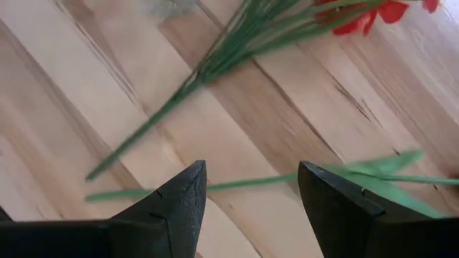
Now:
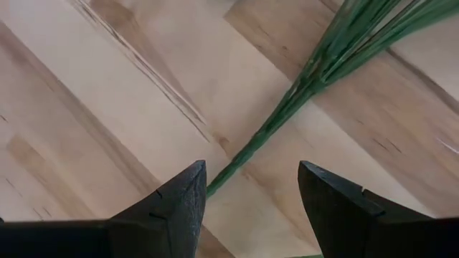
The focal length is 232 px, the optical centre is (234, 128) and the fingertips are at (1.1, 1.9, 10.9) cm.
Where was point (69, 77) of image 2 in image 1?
[36, 50]
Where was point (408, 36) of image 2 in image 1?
[266, 54]
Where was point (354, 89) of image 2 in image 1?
[232, 83]
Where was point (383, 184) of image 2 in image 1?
[248, 149]
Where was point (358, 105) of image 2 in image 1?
[234, 94]
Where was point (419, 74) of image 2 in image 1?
[271, 79]
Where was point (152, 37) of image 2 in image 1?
[105, 31]
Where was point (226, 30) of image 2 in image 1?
[157, 35]
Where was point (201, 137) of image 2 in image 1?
[130, 103]
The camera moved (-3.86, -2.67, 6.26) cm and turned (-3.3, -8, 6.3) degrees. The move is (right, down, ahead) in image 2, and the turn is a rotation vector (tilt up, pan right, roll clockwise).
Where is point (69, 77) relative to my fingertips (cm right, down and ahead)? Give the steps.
Same point in image 1: (36, 50)
Lens distortion: small
Corrected for the turn = (36, 50) rotated by (3.3, 8, -6.3) degrees = (76, 62)
Shift in y = 62 - 77 = -15 px
Pixels from centre = 62 - 128 = -66 px
Depth = (focal length * move down - pixels from centre * move ahead) / shift = (232 * (-2.67) - (-66) * 6.26) / (-15) = (-619.44 - (-413.16)) / (-15) = -206.28 / (-15) = 13.8 cm
Right of the camera: about -10.0 cm
Down from the camera: about -3.1 cm
Offset = (right, down, depth) - fingertips = (-10.0, -3.1, 13.8) - (1.1, 1.9, 10.9) = (-11.1, -5.0, 2.9) cm
Is that point where the fingertips would close? no
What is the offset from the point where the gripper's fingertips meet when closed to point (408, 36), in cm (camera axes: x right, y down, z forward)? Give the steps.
Same point in image 1: (266, 54)
Lens distortion: small
Corrected for the turn = (266, 54) rotated by (3.3, 8, -6.3) degrees = (291, 32)
Shift in x = 291 - 408 = -117 px
Pixels from centre = 291 - 234 = 57 px
Depth = (focal length * move right - pixels from centre * move ahead) / shift = (232 * (-3.86) - 57 * 6.26) / (-117) = (-895.52 - 356.82) / (-117) = -1252.34 / (-117) = 10.7 cm
Right of the camera = (x - centre x) * depth / focal length = (408 - 234) * 10.7 / 232 = 8.0 cm
Down from the camera = (y - centre y) * depth / focal length = (36 - 128) * 10.7 / 232 = -4.2 cm
Offset = (right, down, depth) - fingertips = (8.0, -4.2, 10.7) - (1.1, 1.9, 10.9) = (6.9, -6.1, -0.2) cm
Is that point where the fingertips would close? no
